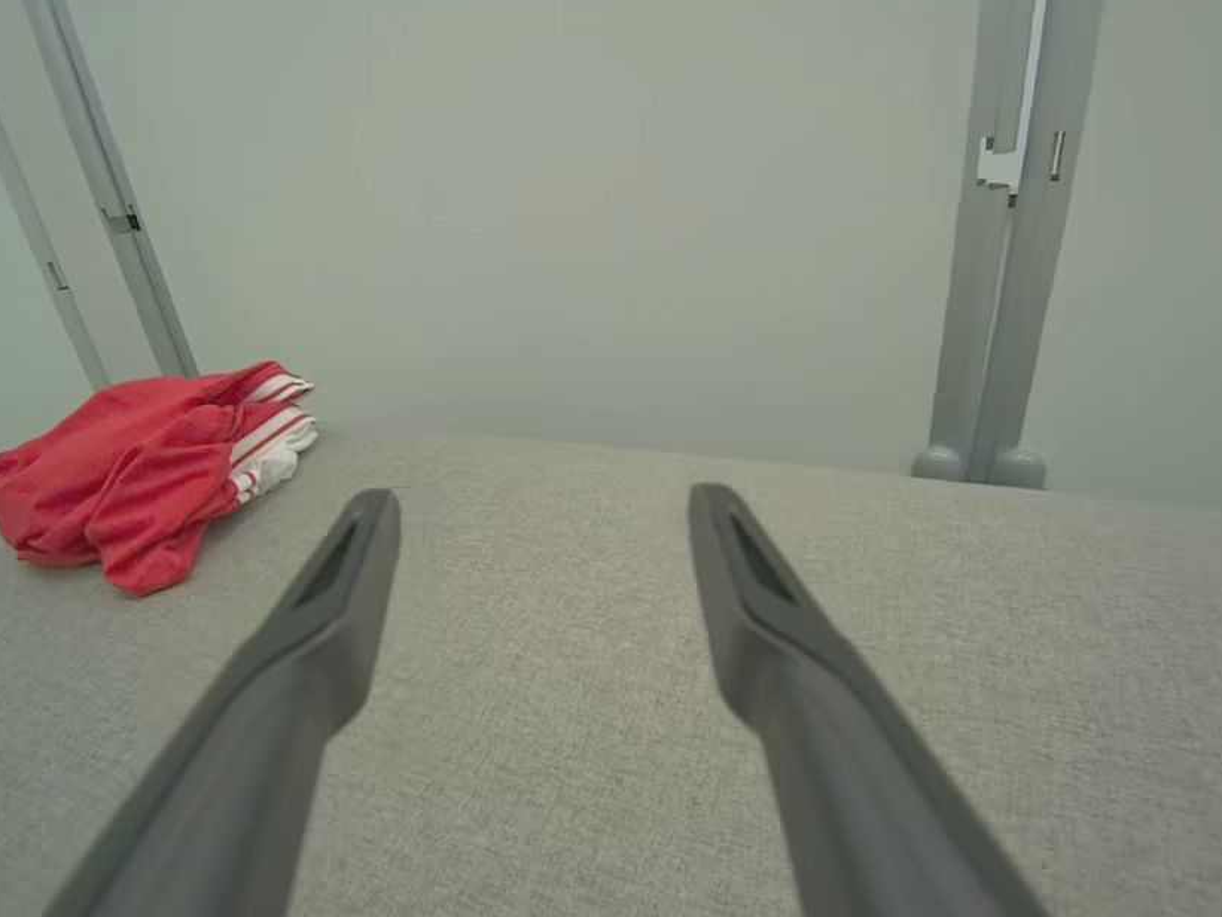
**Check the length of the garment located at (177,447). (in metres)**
0.210

